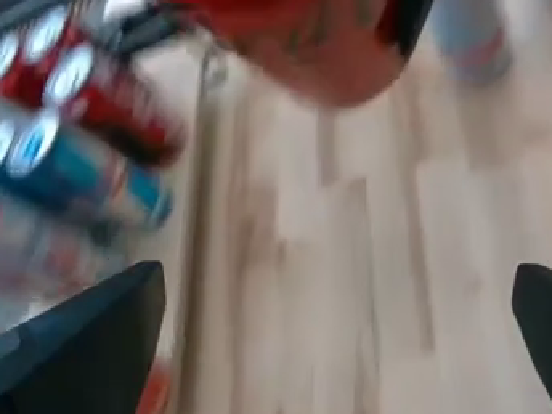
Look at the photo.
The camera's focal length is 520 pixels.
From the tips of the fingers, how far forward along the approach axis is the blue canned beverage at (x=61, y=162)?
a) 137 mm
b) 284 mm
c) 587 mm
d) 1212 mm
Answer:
b
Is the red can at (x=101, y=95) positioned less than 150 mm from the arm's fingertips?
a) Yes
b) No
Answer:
b
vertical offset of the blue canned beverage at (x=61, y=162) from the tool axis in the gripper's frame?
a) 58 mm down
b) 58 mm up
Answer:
a
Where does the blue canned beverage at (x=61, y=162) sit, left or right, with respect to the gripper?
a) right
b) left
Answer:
b
